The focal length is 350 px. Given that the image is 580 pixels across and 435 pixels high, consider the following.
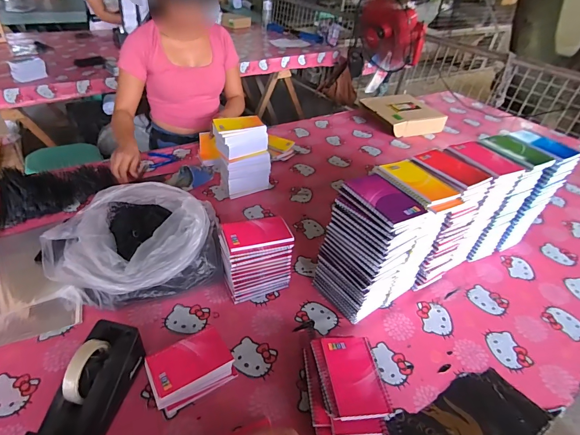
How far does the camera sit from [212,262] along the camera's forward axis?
73.9 centimetres

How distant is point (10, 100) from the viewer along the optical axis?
5.498 ft

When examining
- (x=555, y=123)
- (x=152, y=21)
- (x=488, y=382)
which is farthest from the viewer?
(x=555, y=123)

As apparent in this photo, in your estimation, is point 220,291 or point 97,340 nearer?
point 97,340

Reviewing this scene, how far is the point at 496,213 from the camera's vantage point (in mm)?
851

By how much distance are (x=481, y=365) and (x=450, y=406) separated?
131 mm

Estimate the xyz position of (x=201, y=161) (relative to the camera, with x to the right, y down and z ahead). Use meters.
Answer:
(-0.311, -0.197, 1.192)

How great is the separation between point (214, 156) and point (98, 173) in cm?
38.1

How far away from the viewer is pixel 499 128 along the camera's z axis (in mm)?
1794

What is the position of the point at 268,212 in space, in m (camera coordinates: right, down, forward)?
(-0.068, -0.015, 1.024)

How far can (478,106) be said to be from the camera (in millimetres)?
1914

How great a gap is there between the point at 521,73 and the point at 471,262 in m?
1.43

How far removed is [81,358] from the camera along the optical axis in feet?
1.64

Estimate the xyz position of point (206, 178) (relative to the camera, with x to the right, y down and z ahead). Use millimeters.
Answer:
(-272, -126, 1103)

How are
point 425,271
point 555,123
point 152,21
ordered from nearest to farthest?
point 425,271, point 152,21, point 555,123

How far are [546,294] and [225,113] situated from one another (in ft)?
3.90

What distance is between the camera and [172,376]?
1.845 feet

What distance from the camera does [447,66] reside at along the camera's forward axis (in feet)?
7.19

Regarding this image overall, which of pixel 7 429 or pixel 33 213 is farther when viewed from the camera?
pixel 33 213

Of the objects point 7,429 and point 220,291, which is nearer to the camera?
point 7,429

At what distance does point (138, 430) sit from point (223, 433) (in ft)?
0.45

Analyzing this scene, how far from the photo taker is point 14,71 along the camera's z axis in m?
1.75

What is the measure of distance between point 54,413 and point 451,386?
673mm
